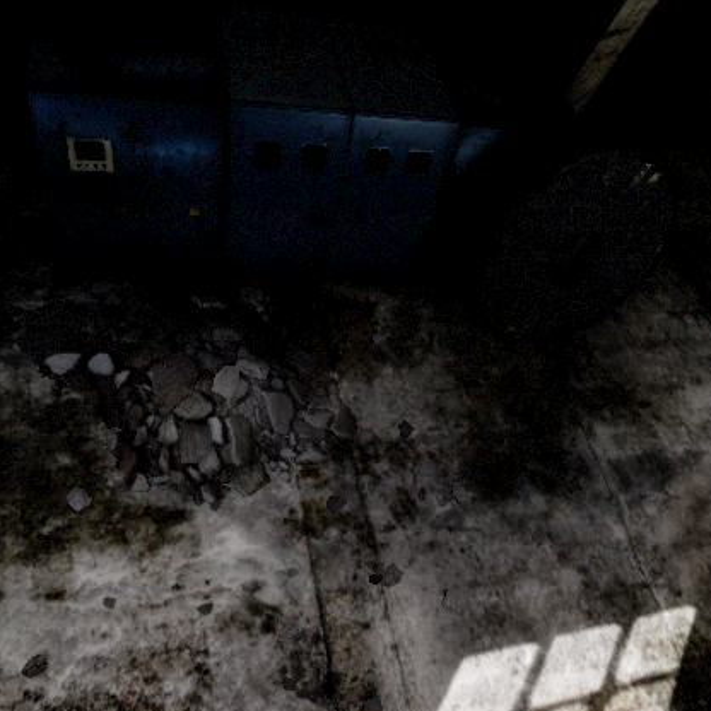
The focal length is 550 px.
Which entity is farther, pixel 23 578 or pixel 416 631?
pixel 416 631

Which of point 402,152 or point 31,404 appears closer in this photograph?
point 31,404

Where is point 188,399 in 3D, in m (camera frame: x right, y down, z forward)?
(-1.46, 0.39, 4.65)

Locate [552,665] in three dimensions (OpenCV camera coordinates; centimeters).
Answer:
(173, 275, 473)

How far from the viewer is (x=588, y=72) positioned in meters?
8.08

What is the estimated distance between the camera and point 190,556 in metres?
4.36

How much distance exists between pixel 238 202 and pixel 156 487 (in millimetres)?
2641

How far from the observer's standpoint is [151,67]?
460cm

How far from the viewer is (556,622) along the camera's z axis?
4943 mm

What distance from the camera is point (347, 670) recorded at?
13.9 ft

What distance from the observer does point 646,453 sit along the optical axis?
20.5 feet

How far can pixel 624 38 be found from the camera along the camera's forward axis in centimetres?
774

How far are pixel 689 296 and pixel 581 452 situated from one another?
11.1 feet

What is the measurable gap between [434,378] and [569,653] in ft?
9.46

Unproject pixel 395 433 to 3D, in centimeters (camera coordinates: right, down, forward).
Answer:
(39, 80, 550)

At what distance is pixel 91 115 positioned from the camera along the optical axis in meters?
4.34

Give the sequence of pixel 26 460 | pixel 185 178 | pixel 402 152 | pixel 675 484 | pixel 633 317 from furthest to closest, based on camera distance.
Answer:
1. pixel 633 317
2. pixel 675 484
3. pixel 402 152
4. pixel 185 178
5. pixel 26 460

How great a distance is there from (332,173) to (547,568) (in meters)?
4.23

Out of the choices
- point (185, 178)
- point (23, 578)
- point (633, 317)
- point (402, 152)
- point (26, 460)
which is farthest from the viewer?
point (633, 317)

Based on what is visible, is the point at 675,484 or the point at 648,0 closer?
the point at 675,484

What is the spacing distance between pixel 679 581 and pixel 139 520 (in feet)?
17.2

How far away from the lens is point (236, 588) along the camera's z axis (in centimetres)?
433

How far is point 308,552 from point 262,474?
32.0 inches
